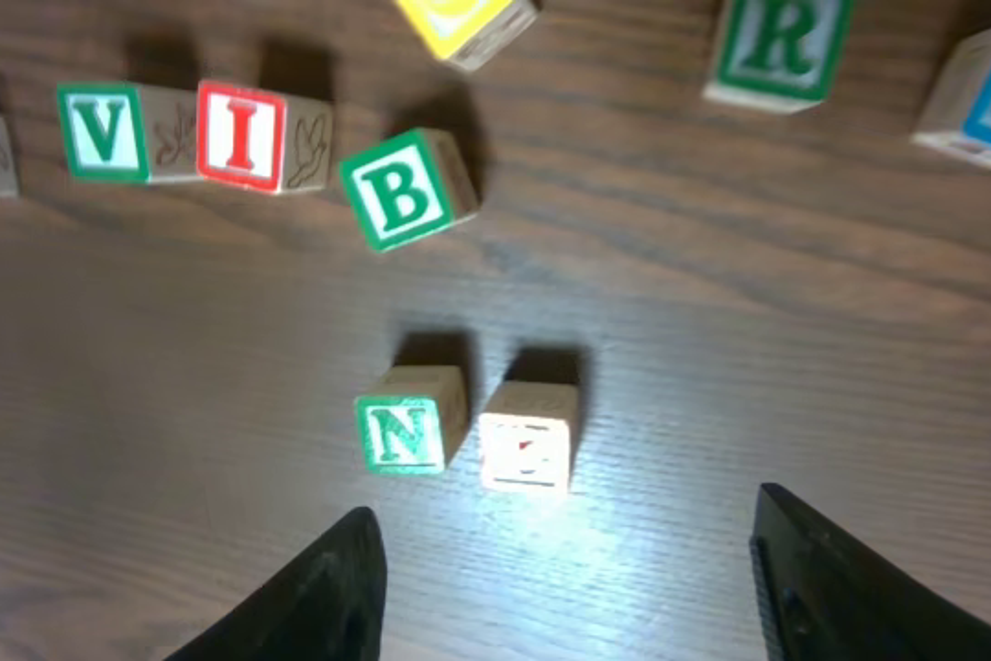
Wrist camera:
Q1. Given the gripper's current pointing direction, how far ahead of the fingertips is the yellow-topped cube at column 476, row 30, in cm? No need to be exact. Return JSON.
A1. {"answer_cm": 11}

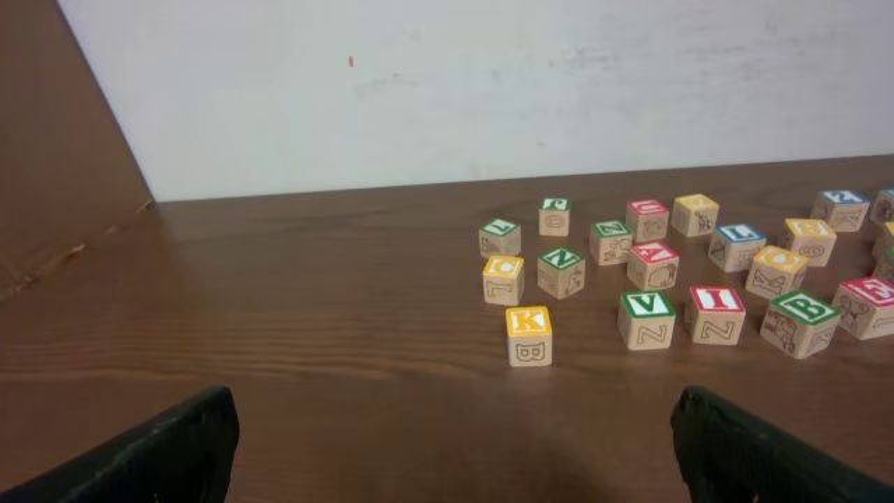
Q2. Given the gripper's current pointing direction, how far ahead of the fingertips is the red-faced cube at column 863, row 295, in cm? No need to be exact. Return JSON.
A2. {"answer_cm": 19}

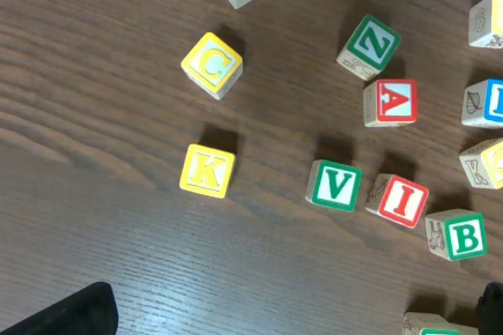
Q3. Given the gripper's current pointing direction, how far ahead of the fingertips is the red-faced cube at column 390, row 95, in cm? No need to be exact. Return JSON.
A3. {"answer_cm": 18}

